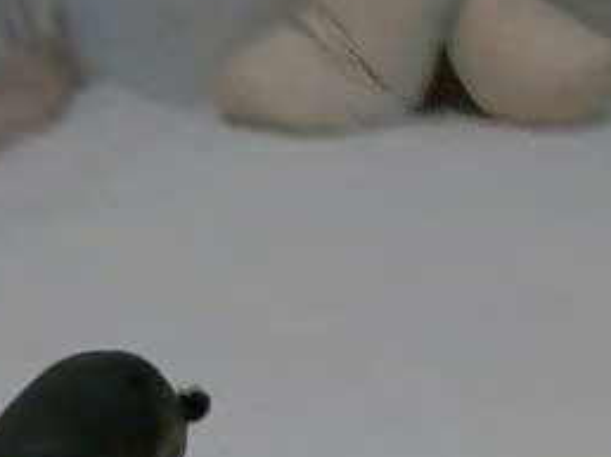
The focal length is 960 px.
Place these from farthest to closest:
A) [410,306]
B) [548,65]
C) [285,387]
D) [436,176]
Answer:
[548,65], [436,176], [410,306], [285,387]

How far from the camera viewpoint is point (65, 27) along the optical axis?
1.303m

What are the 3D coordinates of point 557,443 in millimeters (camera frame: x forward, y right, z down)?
(482, 130, 111)

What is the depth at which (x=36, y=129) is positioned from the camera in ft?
3.668

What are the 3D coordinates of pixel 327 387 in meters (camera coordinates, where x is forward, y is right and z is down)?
(0.550, 0.013, 0.091)

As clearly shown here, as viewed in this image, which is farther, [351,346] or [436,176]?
[436,176]

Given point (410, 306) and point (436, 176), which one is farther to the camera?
point (436, 176)

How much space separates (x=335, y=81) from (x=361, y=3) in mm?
93

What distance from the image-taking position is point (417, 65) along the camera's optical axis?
44.00 inches

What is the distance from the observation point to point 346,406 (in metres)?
0.529

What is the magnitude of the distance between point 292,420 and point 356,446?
0.043 metres

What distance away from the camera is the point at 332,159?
0.979 metres

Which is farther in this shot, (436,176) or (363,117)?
(363,117)

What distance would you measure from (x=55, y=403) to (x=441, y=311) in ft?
1.853

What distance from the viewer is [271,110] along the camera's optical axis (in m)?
1.086

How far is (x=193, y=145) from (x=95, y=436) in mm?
967

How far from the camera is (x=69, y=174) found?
960mm

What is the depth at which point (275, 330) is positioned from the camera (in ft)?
2.039

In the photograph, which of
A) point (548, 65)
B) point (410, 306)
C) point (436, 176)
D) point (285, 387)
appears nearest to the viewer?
point (285, 387)

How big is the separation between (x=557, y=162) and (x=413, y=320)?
395 millimetres

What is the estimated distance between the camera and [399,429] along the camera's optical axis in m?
0.502

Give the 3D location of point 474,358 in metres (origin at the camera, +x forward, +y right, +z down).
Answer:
(0.576, 0.102, 0.079)
